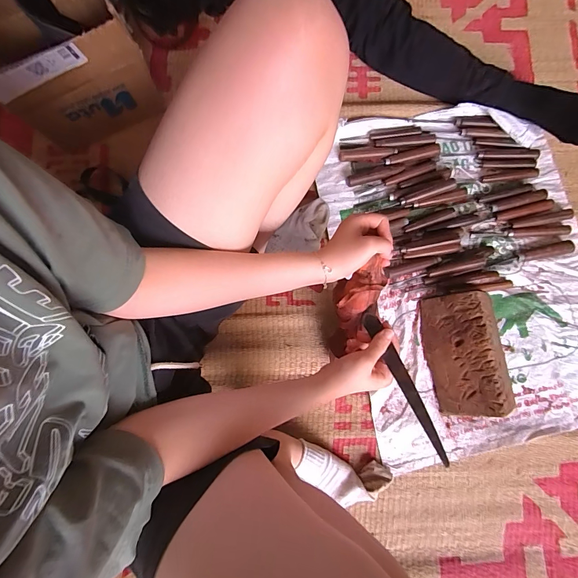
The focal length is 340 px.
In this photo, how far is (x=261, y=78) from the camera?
28.9 cm

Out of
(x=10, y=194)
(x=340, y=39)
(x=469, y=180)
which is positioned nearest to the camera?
(x=10, y=194)

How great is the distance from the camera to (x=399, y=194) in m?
0.669

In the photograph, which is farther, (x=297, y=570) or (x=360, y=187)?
(x=360, y=187)

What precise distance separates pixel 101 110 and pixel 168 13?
288 mm

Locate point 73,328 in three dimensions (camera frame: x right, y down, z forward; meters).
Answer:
(-0.167, 0.031, 0.261)

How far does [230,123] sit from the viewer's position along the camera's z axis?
30.9 centimetres

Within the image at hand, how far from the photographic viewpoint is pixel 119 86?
1.976ft

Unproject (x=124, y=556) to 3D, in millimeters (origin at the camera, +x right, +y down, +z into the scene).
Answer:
(-152, 248, 313)

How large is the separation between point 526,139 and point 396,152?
259mm

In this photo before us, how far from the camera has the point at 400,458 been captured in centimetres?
59.2

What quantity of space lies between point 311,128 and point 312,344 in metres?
0.400

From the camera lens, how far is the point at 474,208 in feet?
2.184

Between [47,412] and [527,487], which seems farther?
[527,487]

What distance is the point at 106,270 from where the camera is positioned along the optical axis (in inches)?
11.35

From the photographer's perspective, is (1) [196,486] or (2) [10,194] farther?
(1) [196,486]

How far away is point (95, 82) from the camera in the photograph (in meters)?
0.575

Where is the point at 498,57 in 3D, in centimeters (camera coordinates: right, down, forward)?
(46.7, -51.4, 75.0)

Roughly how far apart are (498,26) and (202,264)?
883mm

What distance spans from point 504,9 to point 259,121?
2.744 feet

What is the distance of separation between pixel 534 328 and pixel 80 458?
70.9 centimetres

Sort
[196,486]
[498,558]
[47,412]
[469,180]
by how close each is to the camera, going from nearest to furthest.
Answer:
[47,412], [196,486], [498,558], [469,180]

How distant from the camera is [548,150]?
687 mm
